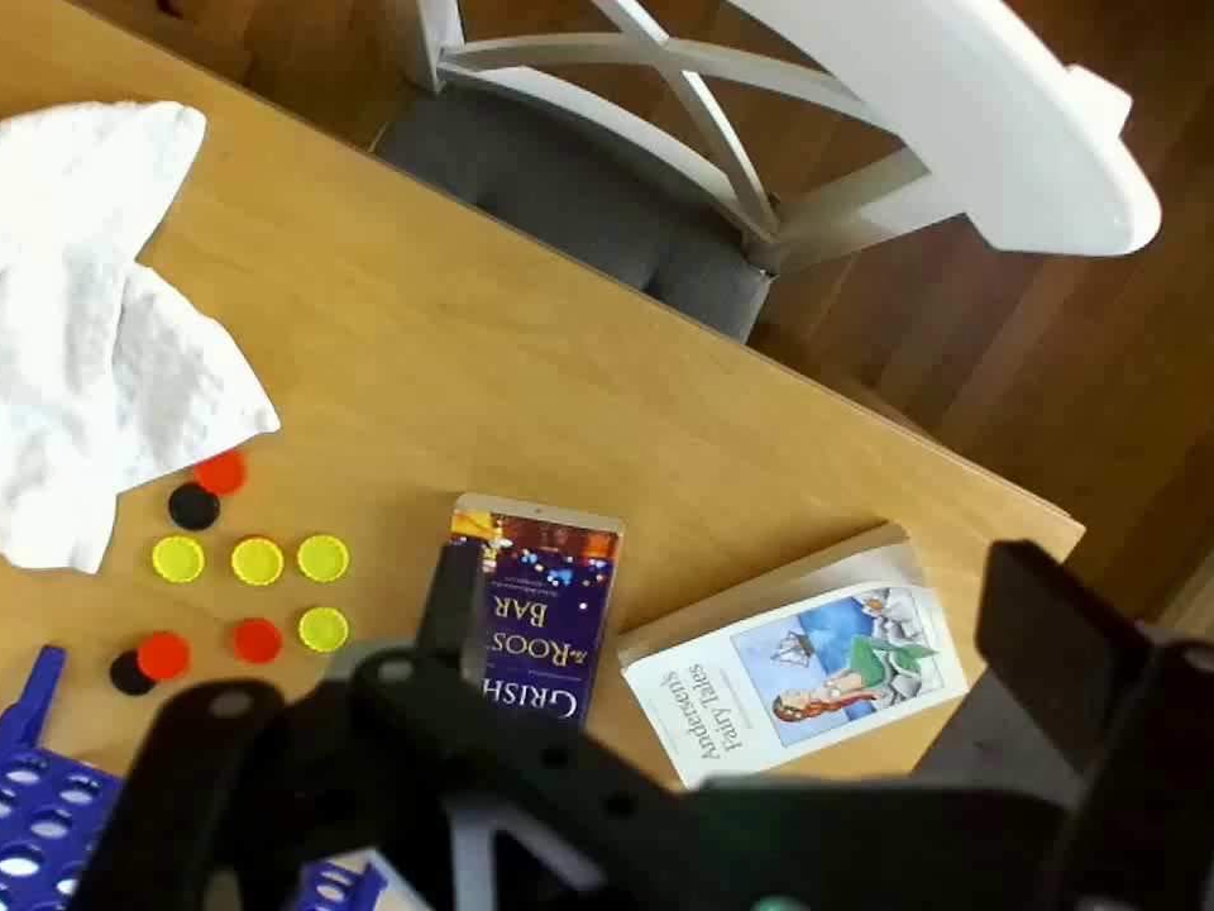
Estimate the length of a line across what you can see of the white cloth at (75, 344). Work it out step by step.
Actual size ≈ 25.8 cm
Endpoints: (35, 112), (108, 536)
Size in pixels = sqrt((108 - 35)^2 + (536 - 112)^2) = 430 px
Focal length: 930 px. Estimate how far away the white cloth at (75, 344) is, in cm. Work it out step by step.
Distance from the camera = focal length * actual size / size in pixels = 930 * 25.8 / 430 = 55.8 cm
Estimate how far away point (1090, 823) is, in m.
0.08
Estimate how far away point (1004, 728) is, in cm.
91.6
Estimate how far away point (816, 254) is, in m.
0.72
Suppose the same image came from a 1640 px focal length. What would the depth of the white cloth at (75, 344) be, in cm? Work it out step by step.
Distance from the camera = focal length * actual size / size in pixels = 1640 * 25.8 / 430 = 98.4 cm
